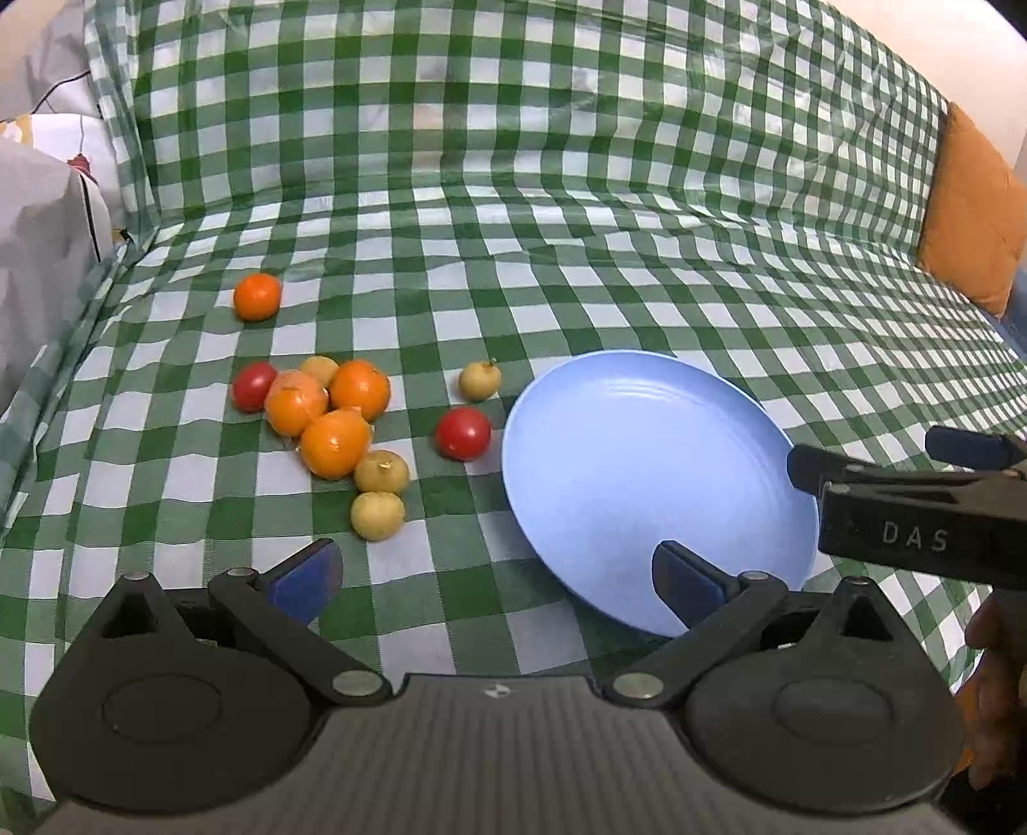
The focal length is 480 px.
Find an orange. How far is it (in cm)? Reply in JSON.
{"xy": [337, 439], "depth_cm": 24.7}
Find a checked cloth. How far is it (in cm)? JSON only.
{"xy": [529, 184], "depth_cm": 53.1}
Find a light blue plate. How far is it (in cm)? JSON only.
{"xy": [626, 450], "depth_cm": 29.3}
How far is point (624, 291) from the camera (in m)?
0.41
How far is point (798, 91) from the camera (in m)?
0.48
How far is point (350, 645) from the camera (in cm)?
19.9
